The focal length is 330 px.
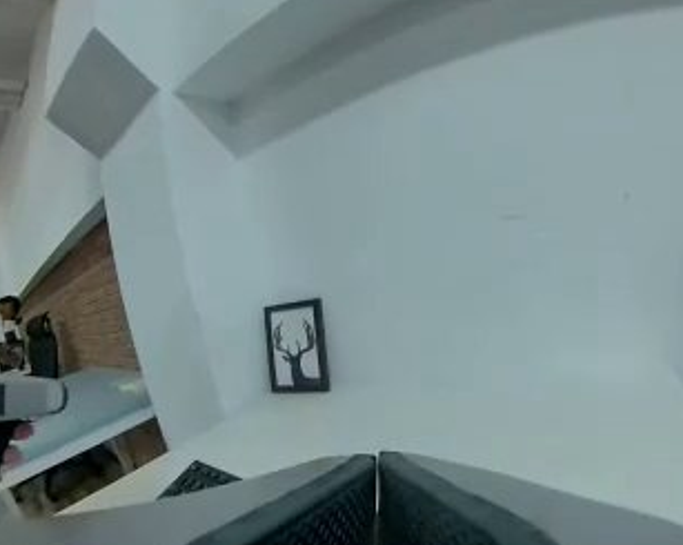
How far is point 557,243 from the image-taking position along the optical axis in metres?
0.465

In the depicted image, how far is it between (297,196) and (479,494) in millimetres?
711

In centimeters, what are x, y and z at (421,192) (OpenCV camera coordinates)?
(14.1, -14.4, 58.0)

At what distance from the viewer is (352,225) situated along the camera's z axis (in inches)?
26.21

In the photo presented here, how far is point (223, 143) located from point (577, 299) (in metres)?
0.834

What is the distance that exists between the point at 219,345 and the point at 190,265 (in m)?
0.179

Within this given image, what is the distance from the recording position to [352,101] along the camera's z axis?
0.633 m

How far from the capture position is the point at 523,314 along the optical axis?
0.504 meters

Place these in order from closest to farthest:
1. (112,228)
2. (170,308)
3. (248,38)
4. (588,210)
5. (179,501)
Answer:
(179,501) → (588,210) → (248,38) → (170,308) → (112,228)

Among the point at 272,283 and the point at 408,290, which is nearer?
the point at 408,290

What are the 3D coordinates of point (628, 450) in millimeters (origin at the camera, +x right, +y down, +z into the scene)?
(317, 200, 268)

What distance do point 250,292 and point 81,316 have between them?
5.346 feet

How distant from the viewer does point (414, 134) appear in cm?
57.3

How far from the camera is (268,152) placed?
76.5 centimetres

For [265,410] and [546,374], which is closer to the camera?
[546,374]

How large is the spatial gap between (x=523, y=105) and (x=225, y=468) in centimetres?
75.1

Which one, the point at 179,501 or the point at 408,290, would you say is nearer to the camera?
the point at 179,501

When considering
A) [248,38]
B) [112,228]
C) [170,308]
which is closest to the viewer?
[248,38]

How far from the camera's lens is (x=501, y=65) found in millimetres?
476

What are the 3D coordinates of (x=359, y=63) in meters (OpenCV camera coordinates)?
(0.028, -0.416, 0.613)

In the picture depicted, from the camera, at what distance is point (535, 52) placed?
1.452ft

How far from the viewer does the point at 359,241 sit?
26.04 inches

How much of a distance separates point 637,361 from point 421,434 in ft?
1.215
